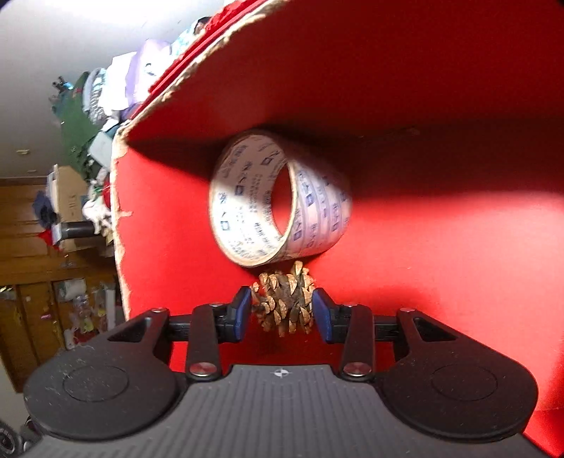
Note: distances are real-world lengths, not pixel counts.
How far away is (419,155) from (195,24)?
1.607ft

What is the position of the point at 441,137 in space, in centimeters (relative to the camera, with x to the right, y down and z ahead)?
(9.5, -5.4, 13.0)

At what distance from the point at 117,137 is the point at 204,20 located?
432 millimetres

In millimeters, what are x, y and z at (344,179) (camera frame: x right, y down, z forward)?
(42, -33, 173)

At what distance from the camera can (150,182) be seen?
16.9 cm

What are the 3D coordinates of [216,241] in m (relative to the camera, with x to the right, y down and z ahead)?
(-0.055, 0.011, 0.214)

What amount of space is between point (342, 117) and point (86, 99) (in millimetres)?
594

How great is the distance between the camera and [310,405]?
0.146ft

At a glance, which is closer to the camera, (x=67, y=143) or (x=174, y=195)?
(x=174, y=195)

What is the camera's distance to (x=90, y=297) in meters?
1.877

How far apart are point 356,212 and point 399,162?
0.147 feet

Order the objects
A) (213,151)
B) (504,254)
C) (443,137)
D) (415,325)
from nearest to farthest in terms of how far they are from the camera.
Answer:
(415,325) < (504,254) < (443,137) < (213,151)

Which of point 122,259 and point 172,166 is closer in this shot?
point 122,259

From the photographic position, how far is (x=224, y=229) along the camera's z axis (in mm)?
203

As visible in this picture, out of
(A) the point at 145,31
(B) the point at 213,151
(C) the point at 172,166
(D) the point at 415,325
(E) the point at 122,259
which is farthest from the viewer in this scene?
(A) the point at 145,31

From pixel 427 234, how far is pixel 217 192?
155 millimetres

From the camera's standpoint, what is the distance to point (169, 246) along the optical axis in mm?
181

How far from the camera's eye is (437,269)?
137 mm

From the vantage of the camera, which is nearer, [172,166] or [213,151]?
[172,166]

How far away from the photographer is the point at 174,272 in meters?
0.184

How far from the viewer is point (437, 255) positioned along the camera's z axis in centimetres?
13.7

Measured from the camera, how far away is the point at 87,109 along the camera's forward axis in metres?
0.414

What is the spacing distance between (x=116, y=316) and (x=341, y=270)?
2.188 metres
